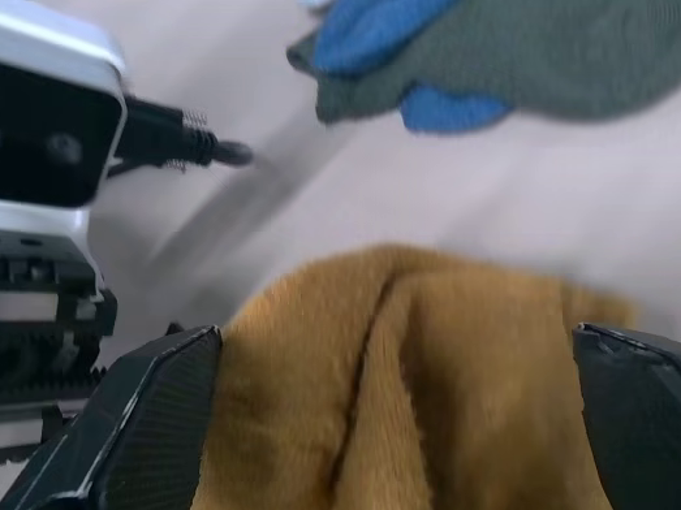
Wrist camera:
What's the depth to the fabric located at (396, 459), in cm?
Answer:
9
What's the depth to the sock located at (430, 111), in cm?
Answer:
19
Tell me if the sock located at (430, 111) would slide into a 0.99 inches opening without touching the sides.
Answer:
Yes
